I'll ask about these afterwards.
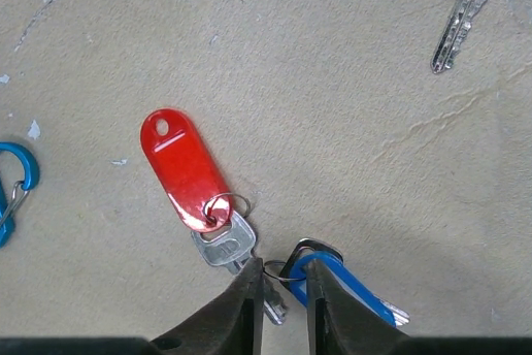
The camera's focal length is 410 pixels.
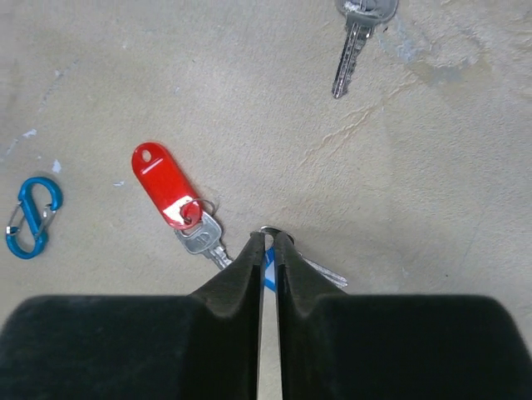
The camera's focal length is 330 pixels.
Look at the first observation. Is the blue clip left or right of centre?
Left.
